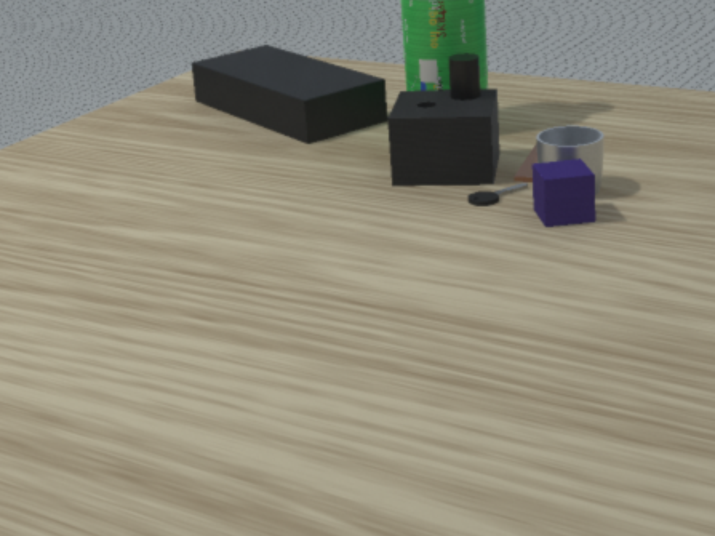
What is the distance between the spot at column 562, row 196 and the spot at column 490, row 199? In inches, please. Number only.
3
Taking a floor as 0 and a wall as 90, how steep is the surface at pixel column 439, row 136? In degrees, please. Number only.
90
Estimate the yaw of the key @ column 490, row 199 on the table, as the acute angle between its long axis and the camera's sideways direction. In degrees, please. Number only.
33
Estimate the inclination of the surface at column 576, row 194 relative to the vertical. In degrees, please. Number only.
0
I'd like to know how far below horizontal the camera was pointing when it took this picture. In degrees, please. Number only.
23
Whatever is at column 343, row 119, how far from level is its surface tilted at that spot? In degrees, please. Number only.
90
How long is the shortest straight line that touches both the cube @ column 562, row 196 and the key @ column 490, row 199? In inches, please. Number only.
1
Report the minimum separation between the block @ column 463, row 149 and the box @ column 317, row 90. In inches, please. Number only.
3
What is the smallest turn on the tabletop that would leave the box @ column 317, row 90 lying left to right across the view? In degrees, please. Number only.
54
